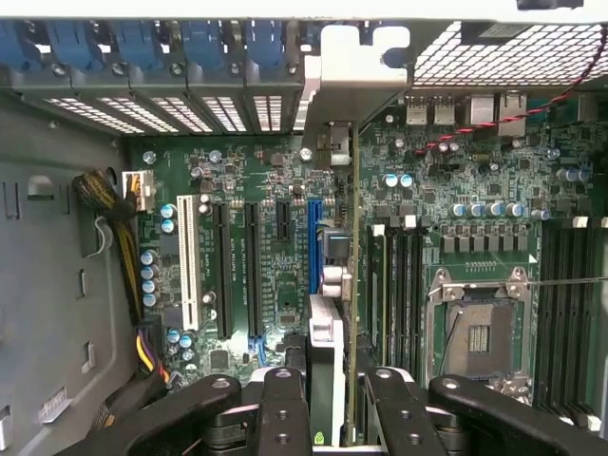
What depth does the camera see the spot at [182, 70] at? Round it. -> 13 cm
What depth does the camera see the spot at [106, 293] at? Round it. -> 21 cm
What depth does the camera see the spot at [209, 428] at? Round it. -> 9 cm
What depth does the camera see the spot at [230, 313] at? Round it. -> 25 cm
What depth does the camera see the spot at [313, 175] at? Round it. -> 25 cm
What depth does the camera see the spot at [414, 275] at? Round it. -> 25 cm
